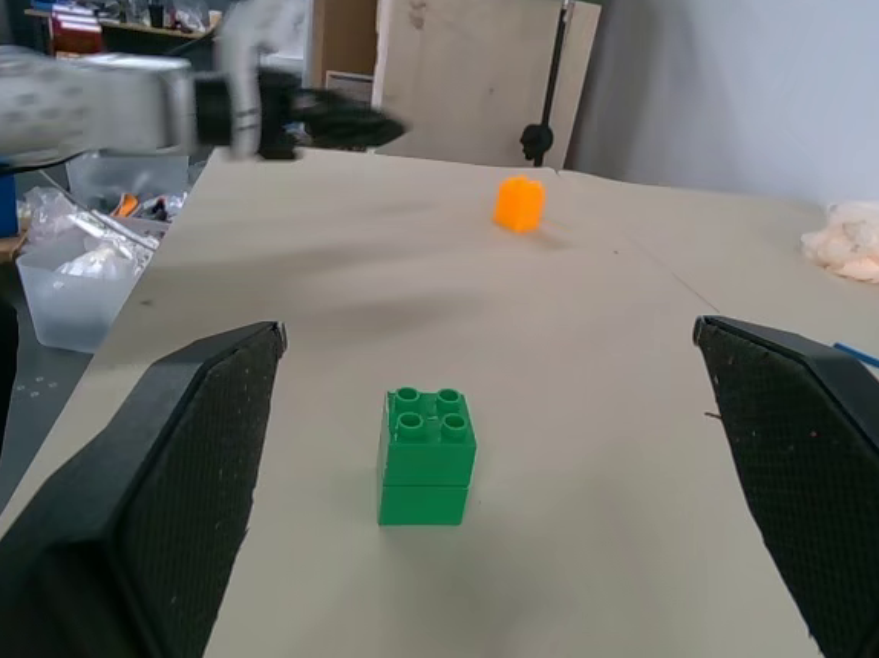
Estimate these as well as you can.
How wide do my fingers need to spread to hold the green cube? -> 3.4 centimeters
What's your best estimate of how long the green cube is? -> 4.9 centimeters
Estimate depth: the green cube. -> 21.3 centimeters
